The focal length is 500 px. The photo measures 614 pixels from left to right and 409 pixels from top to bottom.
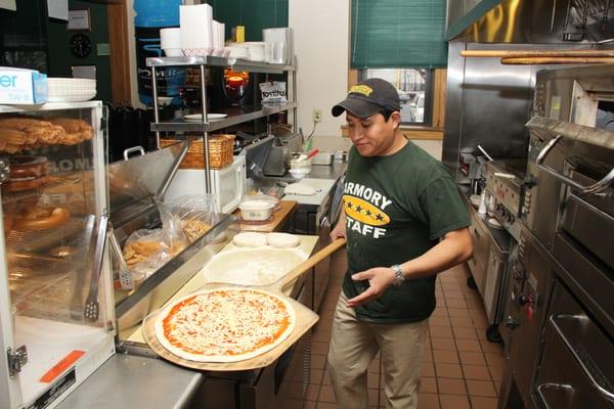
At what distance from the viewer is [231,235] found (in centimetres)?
256

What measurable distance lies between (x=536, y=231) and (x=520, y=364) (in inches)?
22.2

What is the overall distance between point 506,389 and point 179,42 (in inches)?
88.7

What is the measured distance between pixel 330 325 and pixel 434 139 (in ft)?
7.87

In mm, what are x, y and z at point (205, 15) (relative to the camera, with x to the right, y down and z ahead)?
(-486, -901, 2406)

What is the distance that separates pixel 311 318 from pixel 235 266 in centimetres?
64

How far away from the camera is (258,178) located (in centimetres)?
376

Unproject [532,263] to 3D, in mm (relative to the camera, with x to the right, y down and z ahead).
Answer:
(932, 243, 2082)

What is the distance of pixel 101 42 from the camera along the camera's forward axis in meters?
4.50

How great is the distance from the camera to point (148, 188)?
92.6 inches

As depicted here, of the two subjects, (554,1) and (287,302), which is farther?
(554,1)

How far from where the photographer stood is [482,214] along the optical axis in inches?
144

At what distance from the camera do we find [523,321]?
2.12 m

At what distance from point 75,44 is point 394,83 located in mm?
2974

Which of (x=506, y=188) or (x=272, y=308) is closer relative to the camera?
(x=272, y=308)

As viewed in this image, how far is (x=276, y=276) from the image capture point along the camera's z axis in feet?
6.84

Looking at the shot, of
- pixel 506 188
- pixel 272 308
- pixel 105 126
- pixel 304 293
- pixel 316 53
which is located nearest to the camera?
pixel 105 126

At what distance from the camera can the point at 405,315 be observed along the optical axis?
176cm

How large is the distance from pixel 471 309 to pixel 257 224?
1.76 metres

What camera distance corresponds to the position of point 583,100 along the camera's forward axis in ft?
5.67

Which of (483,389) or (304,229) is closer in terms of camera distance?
(483,389)

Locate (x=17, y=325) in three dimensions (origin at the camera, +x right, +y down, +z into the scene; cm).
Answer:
(-75, 31, 130)

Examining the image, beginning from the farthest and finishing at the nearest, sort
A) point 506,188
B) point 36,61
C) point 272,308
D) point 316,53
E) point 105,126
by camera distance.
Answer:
point 316,53 > point 36,61 > point 506,188 > point 272,308 > point 105,126
